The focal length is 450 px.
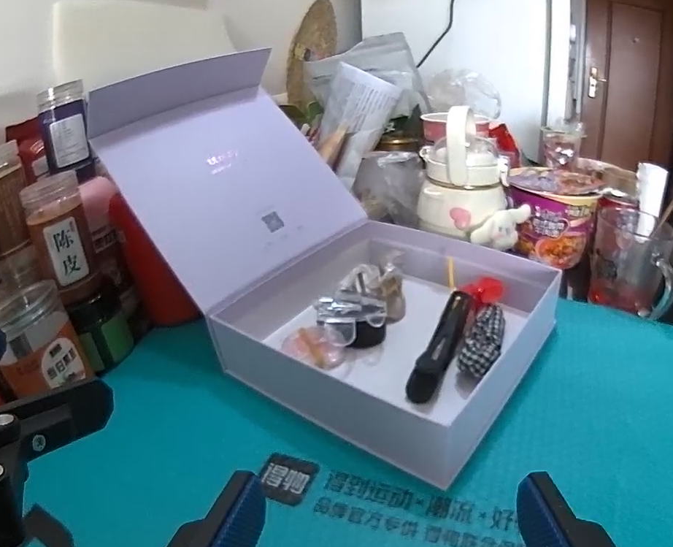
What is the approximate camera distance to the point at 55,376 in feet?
1.07

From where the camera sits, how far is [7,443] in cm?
9.2

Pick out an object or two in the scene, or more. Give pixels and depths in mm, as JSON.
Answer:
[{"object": "cream kettle", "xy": [460, 181], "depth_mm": 432}, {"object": "open pale lilac box", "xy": [341, 415], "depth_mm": 293}, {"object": "checked scrunchie", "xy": [482, 333], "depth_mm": 350}]

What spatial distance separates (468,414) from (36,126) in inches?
22.28

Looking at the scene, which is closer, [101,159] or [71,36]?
[101,159]

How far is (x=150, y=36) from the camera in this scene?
1.927ft

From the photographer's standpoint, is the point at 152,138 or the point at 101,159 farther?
the point at 152,138

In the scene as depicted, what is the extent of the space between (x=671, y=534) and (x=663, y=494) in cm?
3.2

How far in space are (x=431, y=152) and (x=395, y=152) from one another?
4.9cm

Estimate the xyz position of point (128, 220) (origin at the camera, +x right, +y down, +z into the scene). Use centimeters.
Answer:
(-20.6, -5.9, 41.4)

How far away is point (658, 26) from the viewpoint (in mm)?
2549

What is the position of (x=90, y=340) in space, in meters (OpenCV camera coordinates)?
(-0.243, 0.055, 0.393)

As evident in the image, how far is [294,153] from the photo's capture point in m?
0.49

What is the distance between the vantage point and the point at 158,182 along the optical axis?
395 millimetres

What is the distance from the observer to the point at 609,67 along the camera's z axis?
2.94 meters

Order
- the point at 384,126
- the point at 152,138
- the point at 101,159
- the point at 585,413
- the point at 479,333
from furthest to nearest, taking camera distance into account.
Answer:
the point at 384,126, the point at 152,138, the point at 101,159, the point at 479,333, the point at 585,413

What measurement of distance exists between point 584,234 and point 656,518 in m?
0.38

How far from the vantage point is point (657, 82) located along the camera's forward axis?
9.044 ft
